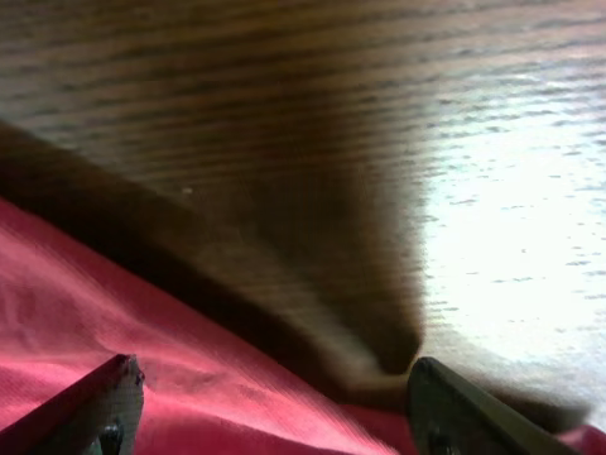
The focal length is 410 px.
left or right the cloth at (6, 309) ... Left
